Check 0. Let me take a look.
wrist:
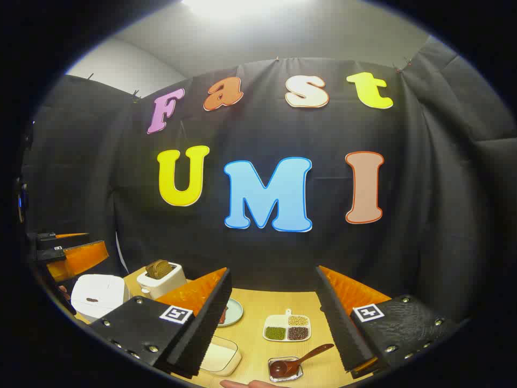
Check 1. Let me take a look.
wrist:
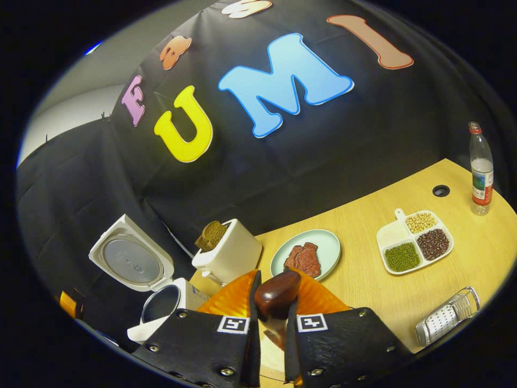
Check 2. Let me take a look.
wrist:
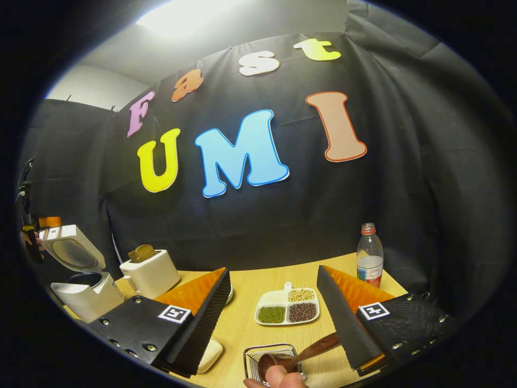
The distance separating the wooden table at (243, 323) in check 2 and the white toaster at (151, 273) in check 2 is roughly 382 millimeters.
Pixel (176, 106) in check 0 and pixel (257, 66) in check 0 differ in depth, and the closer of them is pixel (257, 66) in check 0.
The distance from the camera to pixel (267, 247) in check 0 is 662 millimeters.
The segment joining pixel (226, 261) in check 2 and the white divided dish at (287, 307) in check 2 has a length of 375 millimeters.
